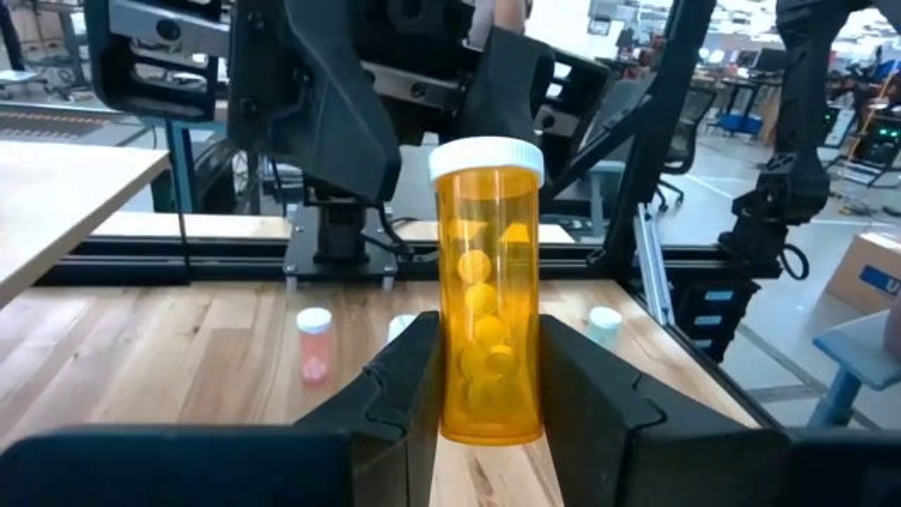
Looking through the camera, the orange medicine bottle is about 3.7 inches away.
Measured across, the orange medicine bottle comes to 0.8 inches.
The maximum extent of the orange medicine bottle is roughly 2.2 inches.
